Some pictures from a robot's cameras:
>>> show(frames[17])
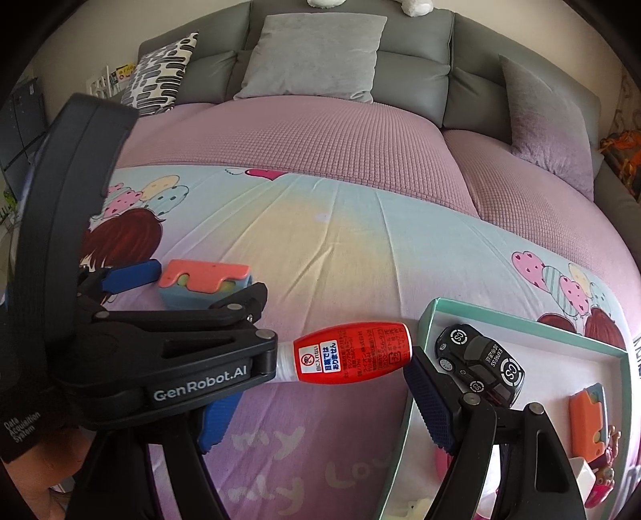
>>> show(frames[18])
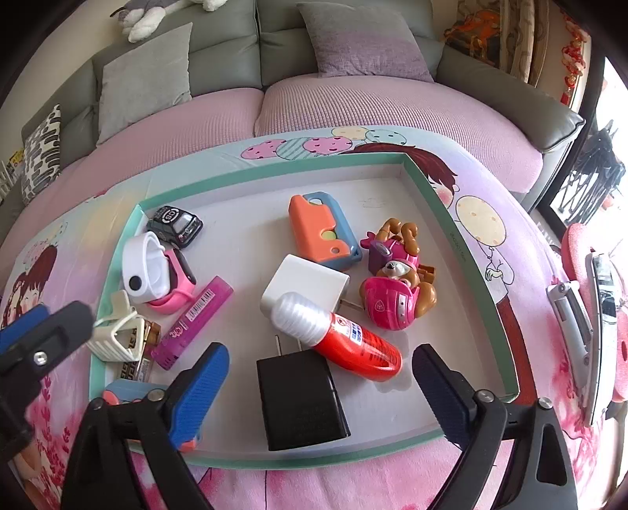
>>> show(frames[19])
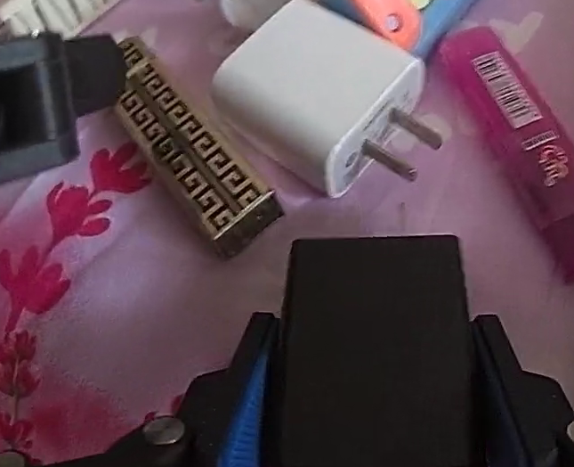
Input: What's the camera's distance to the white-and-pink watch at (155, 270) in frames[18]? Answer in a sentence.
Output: The camera sees the white-and-pink watch at (155, 270) in frames[18] at a depth of 158 mm.
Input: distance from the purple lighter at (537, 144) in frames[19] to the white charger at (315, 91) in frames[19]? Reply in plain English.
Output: Straight-line distance, the purple lighter at (537, 144) in frames[19] to the white charger at (315, 91) in frames[19]: 59 mm.
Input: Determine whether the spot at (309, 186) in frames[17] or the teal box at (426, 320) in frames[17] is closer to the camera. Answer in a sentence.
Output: Checking the spot at (309, 186) in frames[17] against the teal box at (426, 320) in frames[17], the one with less depth is the teal box at (426, 320) in frames[17].
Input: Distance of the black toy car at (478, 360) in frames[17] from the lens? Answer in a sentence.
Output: The black toy car at (478, 360) in frames[17] is at a depth of 120 mm.
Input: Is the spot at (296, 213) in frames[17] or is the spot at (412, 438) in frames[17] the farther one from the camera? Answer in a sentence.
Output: As for the spot at (296, 213) in frames[17] and the spot at (412, 438) in frames[17], the farther away is the spot at (296, 213) in frames[17].
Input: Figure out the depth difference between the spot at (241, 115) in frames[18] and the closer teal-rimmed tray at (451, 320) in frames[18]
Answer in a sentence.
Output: The range offset of the spot at (241, 115) in frames[18] beyond the teal-rimmed tray at (451, 320) in frames[18] is 283 mm.
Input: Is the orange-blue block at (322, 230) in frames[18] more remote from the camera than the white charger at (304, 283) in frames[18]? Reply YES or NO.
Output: YES.
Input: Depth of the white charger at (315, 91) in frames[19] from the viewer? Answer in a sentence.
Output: The distance between the lens and the white charger at (315, 91) in frames[19] is 133 mm.
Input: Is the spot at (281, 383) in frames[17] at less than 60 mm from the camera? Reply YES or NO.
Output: NO.
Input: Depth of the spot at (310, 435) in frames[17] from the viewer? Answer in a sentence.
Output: The z-distance from the camera to the spot at (310, 435) in frames[17] is 122 mm.
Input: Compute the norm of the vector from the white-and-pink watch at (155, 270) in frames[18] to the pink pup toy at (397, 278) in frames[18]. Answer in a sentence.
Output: The segment joining the white-and-pink watch at (155, 270) in frames[18] and the pink pup toy at (397, 278) in frames[18] has a length of 174 mm.
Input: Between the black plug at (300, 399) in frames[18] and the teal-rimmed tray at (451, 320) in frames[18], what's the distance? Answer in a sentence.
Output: The segment joining the black plug at (300, 399) in frames[18] and the teal-rimmed tray at (451, 320) in frames[18] has a length of 115 mm.
